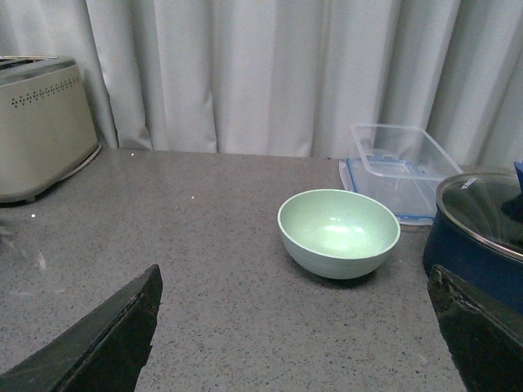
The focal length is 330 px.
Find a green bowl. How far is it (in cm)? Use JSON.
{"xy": [340, 234], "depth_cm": 42.2}
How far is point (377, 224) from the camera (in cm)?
39.6
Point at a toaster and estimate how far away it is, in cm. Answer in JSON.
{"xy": [47, 135], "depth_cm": 52.9}
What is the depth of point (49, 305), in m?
0.338
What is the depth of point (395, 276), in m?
0.376
